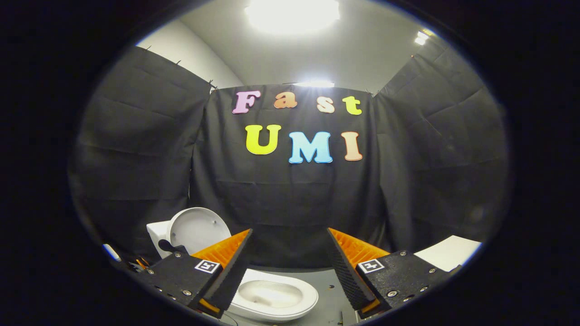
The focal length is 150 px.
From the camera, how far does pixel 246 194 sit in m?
1.101

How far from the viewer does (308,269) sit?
95.4 cm

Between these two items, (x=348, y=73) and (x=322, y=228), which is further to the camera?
(x=348, y=73)

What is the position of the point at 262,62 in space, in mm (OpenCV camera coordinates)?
(-665, -2594, 2288)

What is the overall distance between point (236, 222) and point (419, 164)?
1.440m

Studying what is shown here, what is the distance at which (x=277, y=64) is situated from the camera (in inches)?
92.54

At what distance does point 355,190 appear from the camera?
109.6 centimetres

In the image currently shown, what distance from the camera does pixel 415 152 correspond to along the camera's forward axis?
0.767 meters

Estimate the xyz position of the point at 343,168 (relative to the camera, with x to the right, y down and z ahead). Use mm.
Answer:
(401, -3, 1152)

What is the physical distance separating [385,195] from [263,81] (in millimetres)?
3530

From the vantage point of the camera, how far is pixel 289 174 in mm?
1137

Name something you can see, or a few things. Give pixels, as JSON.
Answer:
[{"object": "bright lamp", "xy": [292, 13]}, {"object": "lid", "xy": [200, 228]}, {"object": "tank", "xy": [157, 235]}, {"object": "grey floor", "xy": [327, 289]}]

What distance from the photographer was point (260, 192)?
3.617 ft

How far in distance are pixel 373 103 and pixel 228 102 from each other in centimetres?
164.2

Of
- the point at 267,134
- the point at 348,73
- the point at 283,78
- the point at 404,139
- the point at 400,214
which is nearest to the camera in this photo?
the point at 400,214

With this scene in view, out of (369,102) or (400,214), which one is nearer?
(400,214)

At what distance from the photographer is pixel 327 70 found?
2341 mm

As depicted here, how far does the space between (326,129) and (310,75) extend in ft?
7.536
